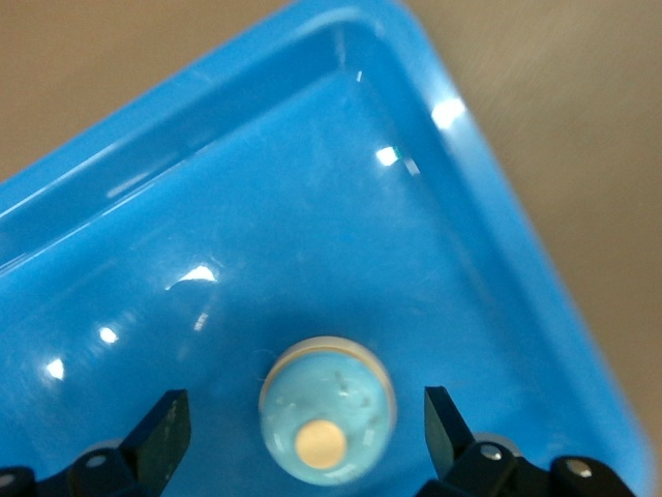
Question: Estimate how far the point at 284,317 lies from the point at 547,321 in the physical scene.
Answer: 0.121 m

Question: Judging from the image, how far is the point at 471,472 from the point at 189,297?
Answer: 0.156 m

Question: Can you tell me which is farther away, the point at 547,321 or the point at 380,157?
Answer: the point at 380,157

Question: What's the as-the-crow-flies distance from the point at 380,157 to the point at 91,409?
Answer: 0.202 m

